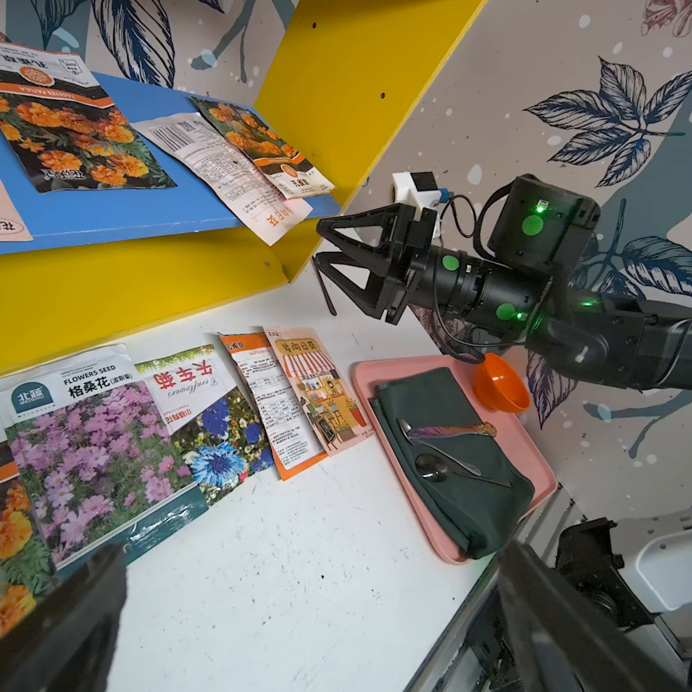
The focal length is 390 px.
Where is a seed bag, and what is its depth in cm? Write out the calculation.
Pixel: (228, 173)
Opposite edges: (165, 117), (292, 228)
Span in the image = sqrt((292 - 165)^2 + (228 - 117)^2) = 169 px
Actual span: about 16.9 cm
Depth = focal length * actual span / span in the image = 390 * 16.9 / 169 = 39.0 cm
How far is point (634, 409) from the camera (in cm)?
63.1
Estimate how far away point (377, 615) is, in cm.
37.7
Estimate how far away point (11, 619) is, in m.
0.240
